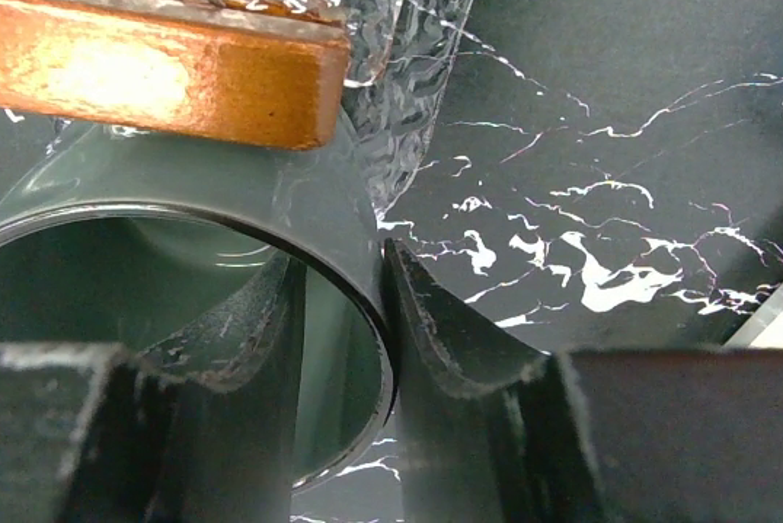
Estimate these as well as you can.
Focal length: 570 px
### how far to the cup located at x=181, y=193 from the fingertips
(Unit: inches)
2.5 in

